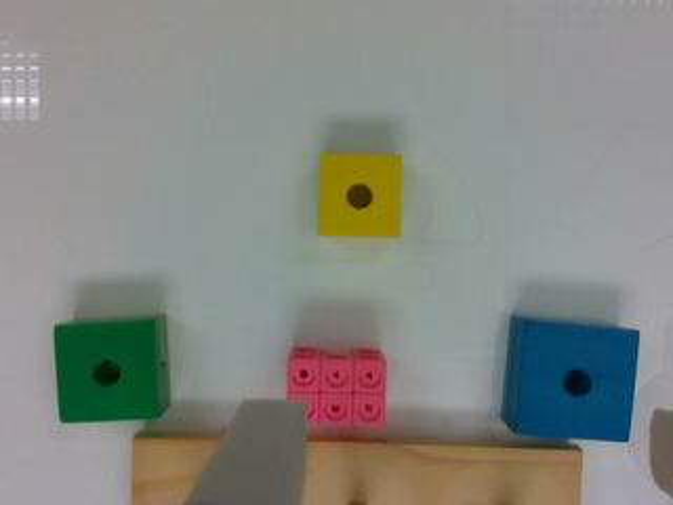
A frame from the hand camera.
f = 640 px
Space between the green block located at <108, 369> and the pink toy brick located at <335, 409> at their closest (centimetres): 9
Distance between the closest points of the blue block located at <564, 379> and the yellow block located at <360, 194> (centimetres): 9
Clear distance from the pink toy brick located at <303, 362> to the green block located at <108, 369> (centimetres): 8
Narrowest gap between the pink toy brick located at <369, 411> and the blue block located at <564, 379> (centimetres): 8
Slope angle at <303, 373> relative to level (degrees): 4
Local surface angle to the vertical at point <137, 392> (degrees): 90
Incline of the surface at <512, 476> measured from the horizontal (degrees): 1
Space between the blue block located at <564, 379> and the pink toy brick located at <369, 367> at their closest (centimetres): 8
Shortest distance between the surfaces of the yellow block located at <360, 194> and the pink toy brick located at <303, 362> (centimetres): 7
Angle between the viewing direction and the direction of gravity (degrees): 2
